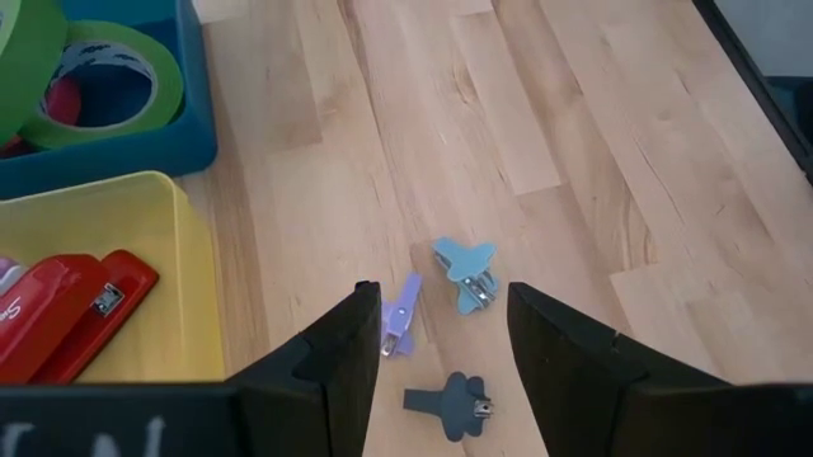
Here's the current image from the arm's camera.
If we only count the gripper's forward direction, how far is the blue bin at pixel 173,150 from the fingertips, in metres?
About 0.190 m.
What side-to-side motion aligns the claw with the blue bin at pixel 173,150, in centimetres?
Left: 17.6 cm.
